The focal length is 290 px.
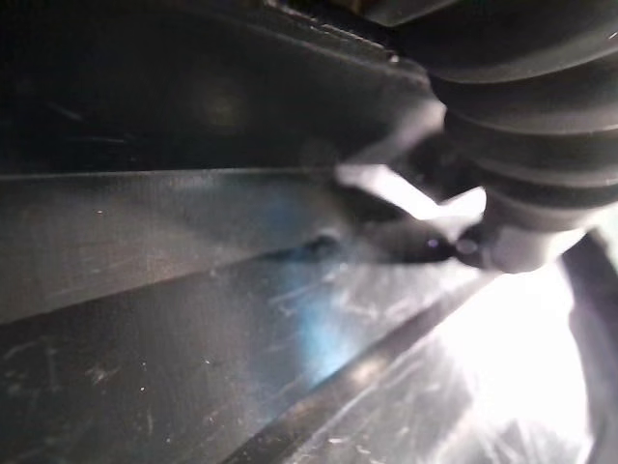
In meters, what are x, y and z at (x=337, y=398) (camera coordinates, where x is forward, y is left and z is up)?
(0.093, -0.006, -0.051)

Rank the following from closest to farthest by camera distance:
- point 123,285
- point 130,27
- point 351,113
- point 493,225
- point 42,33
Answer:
point 42,33, point 123,285, point 130,27, point 351,113, point 493,225

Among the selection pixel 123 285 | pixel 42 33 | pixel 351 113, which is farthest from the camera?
pixel 351 113

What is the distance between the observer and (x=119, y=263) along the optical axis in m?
0.070

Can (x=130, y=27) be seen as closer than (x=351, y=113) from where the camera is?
Yes

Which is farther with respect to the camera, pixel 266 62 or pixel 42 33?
pixel 266 62

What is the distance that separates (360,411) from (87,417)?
0.075m

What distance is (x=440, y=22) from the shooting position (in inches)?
2.87

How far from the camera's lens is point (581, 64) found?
3.08 inches

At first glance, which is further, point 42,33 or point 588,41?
point 588,41

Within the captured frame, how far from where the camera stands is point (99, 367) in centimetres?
6.4

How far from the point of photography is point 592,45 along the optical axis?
0.071 m

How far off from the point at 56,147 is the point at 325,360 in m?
0.090

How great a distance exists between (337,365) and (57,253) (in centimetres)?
8.1

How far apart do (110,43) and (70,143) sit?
28mm

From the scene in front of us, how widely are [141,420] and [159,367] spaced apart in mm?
11

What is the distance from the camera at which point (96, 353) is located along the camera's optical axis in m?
0.064

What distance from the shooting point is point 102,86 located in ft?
0.261

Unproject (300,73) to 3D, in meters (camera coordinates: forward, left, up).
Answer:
(0.085, 0.005, 0.049)

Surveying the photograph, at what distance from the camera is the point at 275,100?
0.331ft

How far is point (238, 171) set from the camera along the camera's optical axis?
10.1 cm

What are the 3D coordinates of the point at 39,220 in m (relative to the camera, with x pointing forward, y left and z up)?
(0.063, 0.060, 0.004)

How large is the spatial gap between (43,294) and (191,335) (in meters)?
0.031
